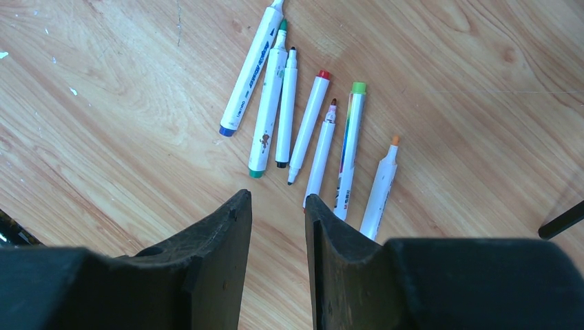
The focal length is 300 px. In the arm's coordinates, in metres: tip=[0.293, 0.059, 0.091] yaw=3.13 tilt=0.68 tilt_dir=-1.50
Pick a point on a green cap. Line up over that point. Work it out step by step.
Green cap: pixel (359, 86)
Spot straight below the gripper: (288, 168)
Offset right in the picture ≈ 0.049 m
Offset up in the picture ≈ 0.058 m
Picture right, in the arm's axes = (cos(yaw), sin(yaw)) = (cos(3.13), sin(3.13)) = (-1.000, 0.012)
Picture up, in the arm's axes = (-sin(yaw), cos(yaw)) = (-0.012, -1.000)
Move = offset right * picture right + offset up * picture up = 0.049 * (-1.000, 0.012) + 0.058 * (-0.012, -1.000) = (-0.050, -0.057) m
Goal = tip + move = (0.293, 0.059) + (-0.050, -0.057) = (0.243, 0.002) m
Distance to move = sqrt((-0.050)^2 + (-0.057)^2) = 0.076 m
Lined up to begin with (within 0.02 m)? 0.076 >= 0.02, so no
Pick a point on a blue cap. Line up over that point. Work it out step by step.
Blue cap: pixel (226, 132)
Spot straight below the gripper: (288, 168)
Offset right in the picture ≈ -0.044 m
Offset up in the picture ≈ 0.026 m
Picture right, in the arm's axes = (cos(yaw), sin(yaw)) = (cos(3.13), sin(3.13)) = (-1.000, 0.012)
Picture up, in the arm's axes = (-sin(yaw), cos(yaw)) = (-0.012, -1.000)
Move = offset right * picture right + offset up * picture up = -0.044 * (-1.000, 0.012) + 0.026 * (-0.012, -1.000) = (0.044, -0.027) m
Goal = tip + move = (0.293, 0.059) + (0.044, -0.027) = (0.337, 0.032) m
Distance to move = sqrt(0.044^2 + (-0.027)^2) = 0.052 m
Lined up to begin with (within 0.02 m)? 0.052 >= 0.02, so no
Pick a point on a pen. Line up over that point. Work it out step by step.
Pen: pixel (388, 165)
Spot straight below the gripper: (288, 168)
Offset right in the picture ≈ 0.071 m
Offset up in the picture ≈ 0.003 m
Picture right, in the arm's axes = (cos(yaw), sin(yaw)) = (cos(3.13), sin(3.13)) = (-1.000, 0.012)
Picture up, in the arm's axes = (-sin(yaw), cos(yaw)) = (-0.012, -1.000)
Move = offset right * picture right + offset up * picture up = 0.071 * (-1.000, 0.012) + 0.003 * (-0.012, -1.000) = (-0.071, -0.002) m
Goal = tip + move = (0.293, 0.059) + (-0.071, -0.002) = (0.222, 0.057) m
Distance to move = sqrt((-0.071)^2 + (-0.002)^2) = 0.071 m
Lined up to begin with (within 0.02 m)? 0.071 >= 0.02, so no
